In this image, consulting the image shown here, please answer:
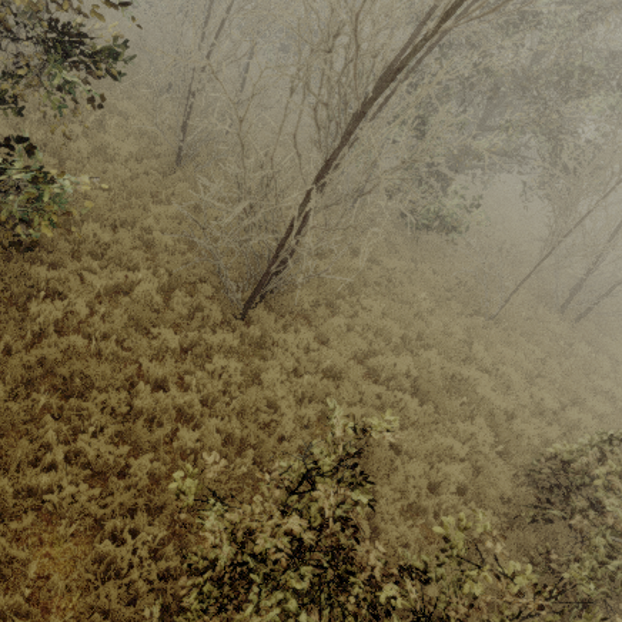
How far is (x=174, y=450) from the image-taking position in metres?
6.19

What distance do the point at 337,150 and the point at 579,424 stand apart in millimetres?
8920

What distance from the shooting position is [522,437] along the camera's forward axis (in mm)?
9751

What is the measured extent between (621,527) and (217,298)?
23.2ft

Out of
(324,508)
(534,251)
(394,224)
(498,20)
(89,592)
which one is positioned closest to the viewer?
(324,508)

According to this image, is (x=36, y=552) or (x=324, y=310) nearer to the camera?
(x=36, y=552)

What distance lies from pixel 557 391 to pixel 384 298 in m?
4.89

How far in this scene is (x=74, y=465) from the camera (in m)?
5.17

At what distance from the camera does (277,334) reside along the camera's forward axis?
8414 millimetres

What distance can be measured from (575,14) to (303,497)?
12032mm

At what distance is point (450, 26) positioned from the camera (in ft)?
15.4

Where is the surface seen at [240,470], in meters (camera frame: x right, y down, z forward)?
(-0.98, 2.10, 6.25)

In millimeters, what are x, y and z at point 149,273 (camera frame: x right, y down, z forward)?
(-3101, -732, 8350)

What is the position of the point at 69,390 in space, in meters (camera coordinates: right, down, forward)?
(-3.36, 1.08, 6.09)

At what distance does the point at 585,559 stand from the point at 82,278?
340 inches

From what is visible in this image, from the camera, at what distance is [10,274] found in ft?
22.0

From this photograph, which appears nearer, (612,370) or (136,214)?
(136,214)

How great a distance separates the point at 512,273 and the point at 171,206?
12272 mm

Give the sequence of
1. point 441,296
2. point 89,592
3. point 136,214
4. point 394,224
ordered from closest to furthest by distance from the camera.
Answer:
point 89,592
point 136,214
point 441,296
point 394,224

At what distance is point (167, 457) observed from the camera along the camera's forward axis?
591 centimetres

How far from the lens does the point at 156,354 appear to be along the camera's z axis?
24.2 ft

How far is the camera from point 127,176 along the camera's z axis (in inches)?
421

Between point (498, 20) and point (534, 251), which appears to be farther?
point (534, 251)
